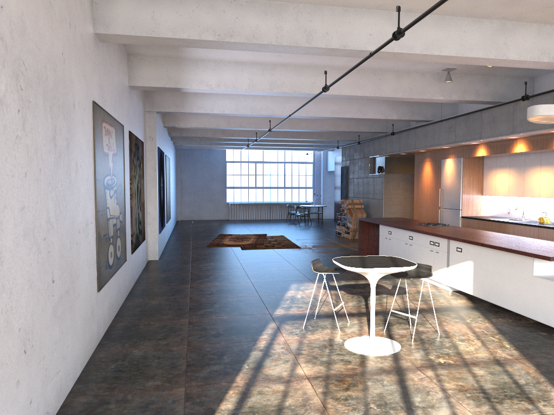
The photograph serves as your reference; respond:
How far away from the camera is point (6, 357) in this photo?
9.27 ft

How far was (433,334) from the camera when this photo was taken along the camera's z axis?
5.65 m

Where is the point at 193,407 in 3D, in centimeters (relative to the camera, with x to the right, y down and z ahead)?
(-67, 161, 384)

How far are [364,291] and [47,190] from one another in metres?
5.55

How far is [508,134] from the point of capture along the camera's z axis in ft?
28.9

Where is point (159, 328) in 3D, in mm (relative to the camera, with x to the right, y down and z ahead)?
(-1457, 1505, 6008)

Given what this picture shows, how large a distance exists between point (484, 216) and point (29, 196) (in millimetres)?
10257

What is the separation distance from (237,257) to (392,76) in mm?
5569

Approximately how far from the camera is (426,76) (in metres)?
9.23

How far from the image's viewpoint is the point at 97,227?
5.48 m

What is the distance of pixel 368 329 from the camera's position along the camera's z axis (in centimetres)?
585

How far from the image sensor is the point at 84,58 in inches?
196

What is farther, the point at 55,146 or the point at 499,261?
the point at 499,261

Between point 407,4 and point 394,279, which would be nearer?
point 407,4

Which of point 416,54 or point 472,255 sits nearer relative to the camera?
point 416,54

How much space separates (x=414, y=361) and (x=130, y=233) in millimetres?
5395

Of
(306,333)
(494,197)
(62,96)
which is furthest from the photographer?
(494,197)

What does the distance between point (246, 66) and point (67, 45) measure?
4647 millimetres

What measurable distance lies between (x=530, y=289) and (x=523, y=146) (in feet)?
13.8

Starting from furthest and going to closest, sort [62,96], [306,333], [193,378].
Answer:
[306,333], [193,378], [62,96]

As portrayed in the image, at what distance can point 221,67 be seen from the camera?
28.1 ft

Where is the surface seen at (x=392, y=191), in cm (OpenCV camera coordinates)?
(361, -49, 1485)

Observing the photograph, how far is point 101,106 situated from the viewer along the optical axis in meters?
5.82
